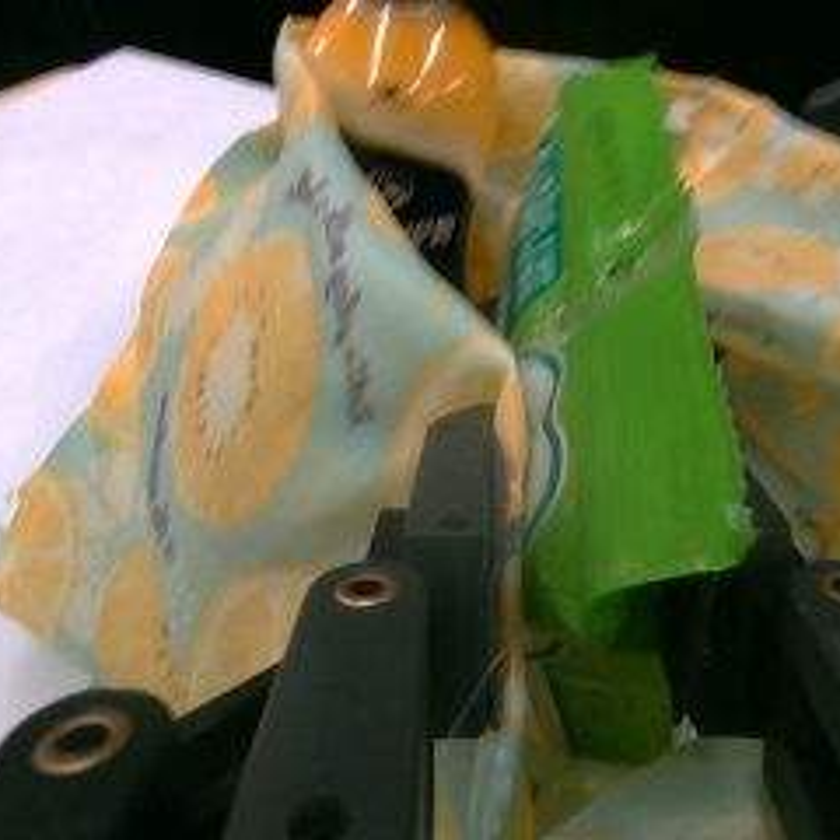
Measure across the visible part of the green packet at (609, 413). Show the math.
Physical size ≈ 2.4 cm
Edges: (531, 420), (726, 403)
Size in pixels = √((726 − 531)² + (420 − 403)²) = 196 px
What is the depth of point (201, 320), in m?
0.17
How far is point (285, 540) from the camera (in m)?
0.12
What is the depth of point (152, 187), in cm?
38.9
